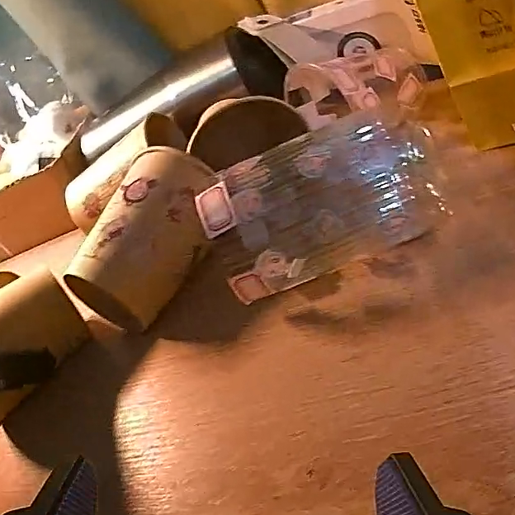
The cardboard box at x=21, y=215 appears at a camera distance of 17 inches.
The plain tan paper cup at x=144, y=241 is approximately 2 inches in width.
The maximum extent of the plain tan paper cup at x=144, y=241 is roughly 4 inches.
The camera depth at the plain tan paper cup at x=144, y=241 is 10 inches.
